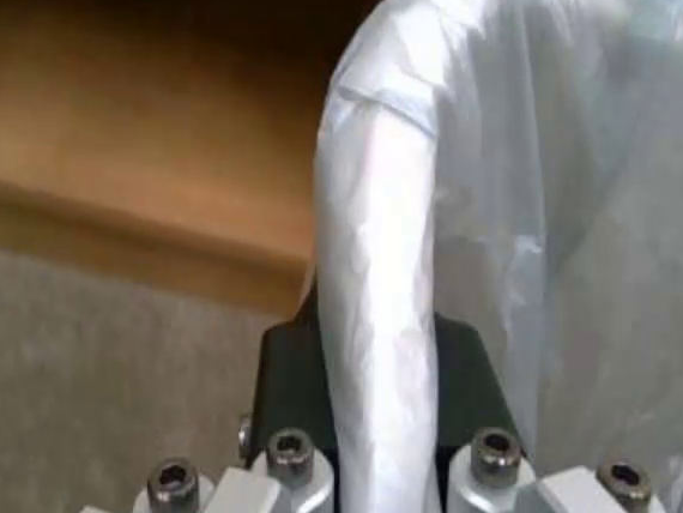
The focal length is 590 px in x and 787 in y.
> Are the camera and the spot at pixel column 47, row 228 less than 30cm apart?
No
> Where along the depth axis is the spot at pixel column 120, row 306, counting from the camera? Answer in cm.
Approximately 43.6cm.
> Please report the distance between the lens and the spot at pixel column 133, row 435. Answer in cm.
The spot at pixel column 133, row 435 sits about 39.2cm away.
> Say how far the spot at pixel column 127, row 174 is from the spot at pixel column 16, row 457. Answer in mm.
Looks like 166mm.
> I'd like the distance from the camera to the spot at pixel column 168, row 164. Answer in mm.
That's 444mm.
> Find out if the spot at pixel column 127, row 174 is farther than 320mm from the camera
Yes
